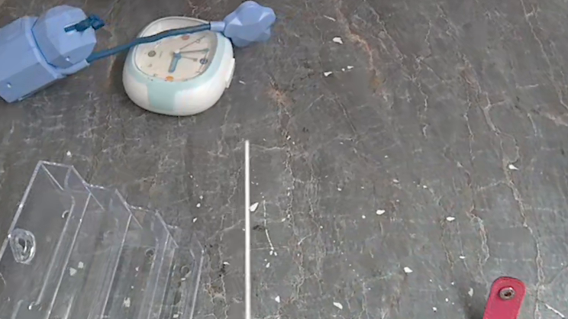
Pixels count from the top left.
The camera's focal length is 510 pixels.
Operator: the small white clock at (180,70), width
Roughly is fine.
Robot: 10 cm
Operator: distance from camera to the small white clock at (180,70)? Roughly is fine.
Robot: 48 cm
